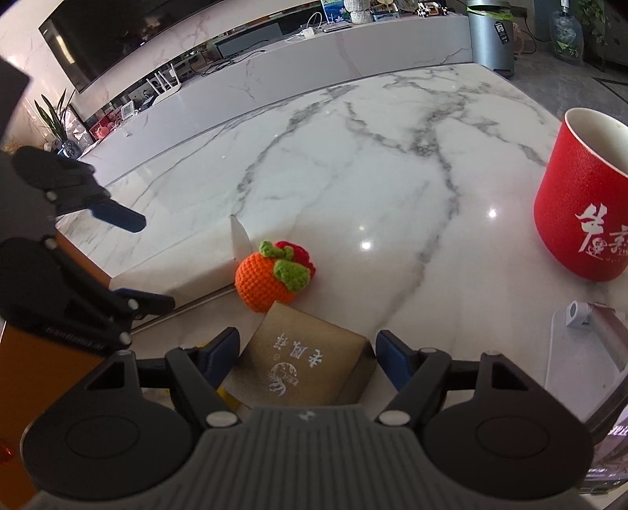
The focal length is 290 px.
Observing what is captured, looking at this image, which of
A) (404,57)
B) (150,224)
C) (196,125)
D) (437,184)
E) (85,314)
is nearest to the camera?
(85,314)

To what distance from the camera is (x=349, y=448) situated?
0.047 m

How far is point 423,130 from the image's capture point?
281 mm

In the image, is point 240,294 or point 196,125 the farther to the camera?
point 196,125

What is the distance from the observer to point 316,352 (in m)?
0.120

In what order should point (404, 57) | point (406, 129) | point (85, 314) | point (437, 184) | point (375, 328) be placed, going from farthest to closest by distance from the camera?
point (404, 57) → point (406, 129) → point (437, 184) → point (375, 328) → point (85, 314)

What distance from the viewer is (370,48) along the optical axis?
1227mm

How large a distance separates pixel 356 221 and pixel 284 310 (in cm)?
12.2

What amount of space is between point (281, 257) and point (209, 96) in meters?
1.616

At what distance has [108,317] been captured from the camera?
0.447 ft

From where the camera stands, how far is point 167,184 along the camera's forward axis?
392mm

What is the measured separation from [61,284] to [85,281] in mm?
17

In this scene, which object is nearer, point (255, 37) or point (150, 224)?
point (150, 224)

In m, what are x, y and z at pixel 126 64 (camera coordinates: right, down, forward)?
(-1.168, -1.278, 1.277)

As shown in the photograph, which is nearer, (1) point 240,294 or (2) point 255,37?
(1) point 240,294

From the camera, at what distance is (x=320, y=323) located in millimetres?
128

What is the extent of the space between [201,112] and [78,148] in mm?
1105

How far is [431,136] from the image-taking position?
0.888ft

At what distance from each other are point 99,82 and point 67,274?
2.152 metres

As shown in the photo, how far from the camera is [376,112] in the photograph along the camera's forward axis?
0.328 m

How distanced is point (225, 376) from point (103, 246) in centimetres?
37.4

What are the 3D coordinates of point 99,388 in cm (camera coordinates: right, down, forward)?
(-6.0, 3.5, 6.2)

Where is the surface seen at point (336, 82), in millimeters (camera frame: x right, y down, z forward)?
(149, -996, 1392)
